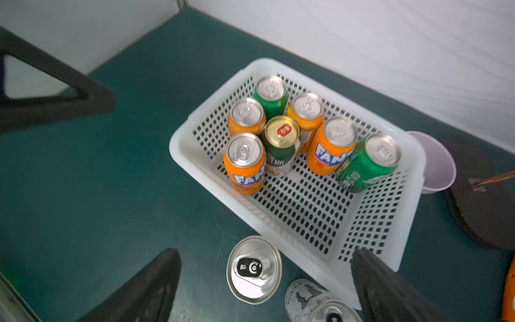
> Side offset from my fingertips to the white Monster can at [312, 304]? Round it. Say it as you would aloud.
right five centimetres
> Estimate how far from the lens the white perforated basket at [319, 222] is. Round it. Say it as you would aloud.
thirty-four centimetres
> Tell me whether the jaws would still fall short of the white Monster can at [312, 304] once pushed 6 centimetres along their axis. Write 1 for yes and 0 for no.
0
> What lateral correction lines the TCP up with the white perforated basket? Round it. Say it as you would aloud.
right eleven centimetres
